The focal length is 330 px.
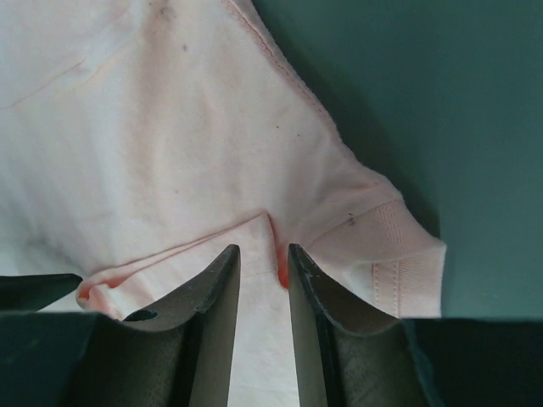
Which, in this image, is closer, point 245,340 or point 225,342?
point 225,342

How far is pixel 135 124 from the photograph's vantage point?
0.164 m

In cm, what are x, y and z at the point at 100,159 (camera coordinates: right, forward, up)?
(-9.7, 18.7, 2.6)

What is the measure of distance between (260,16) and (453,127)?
78 millimetres

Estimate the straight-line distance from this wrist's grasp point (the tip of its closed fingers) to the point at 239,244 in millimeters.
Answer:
24

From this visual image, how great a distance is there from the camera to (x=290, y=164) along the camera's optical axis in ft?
0.452

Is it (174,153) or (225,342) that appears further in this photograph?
(174,153)

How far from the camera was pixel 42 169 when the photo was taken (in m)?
0.214

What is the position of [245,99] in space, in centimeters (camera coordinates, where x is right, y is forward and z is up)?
(-1.0, 13.4, 4.3)

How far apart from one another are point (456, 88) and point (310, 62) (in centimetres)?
5.0

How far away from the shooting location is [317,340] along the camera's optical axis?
0.213 feet

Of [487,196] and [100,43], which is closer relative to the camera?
[487,196]

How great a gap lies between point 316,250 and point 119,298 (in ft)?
0.550

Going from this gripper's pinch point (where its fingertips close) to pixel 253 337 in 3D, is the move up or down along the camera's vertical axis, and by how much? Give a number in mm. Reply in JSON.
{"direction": "down", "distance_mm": 58}

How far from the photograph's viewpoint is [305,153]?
13.1 cm

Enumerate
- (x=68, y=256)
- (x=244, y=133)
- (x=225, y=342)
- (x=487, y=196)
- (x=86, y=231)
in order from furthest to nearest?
1. (x=68, y=256)
2. (x=86, y=231)
3. (x=244, y=133)
4. (x=487, y=196)
5. (x=225, y=342)

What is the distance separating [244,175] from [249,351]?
118 millimetres

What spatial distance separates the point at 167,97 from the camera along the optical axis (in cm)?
15.0

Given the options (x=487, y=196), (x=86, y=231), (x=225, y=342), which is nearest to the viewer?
(x=225, y=342)

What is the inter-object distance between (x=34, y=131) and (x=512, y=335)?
0.245m

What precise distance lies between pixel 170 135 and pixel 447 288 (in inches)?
5.58

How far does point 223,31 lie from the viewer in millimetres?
124

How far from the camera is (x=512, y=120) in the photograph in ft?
0.340

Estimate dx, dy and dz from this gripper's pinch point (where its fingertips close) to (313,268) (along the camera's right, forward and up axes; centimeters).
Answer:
(1.8, -3.7, -0.1)

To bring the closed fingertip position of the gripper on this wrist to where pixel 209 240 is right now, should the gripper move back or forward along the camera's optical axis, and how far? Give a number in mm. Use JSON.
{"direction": "forward", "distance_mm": 29}

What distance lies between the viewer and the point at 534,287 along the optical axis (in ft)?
0.406

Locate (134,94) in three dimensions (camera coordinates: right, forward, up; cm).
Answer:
(-6.5, 15.6, 5.3)
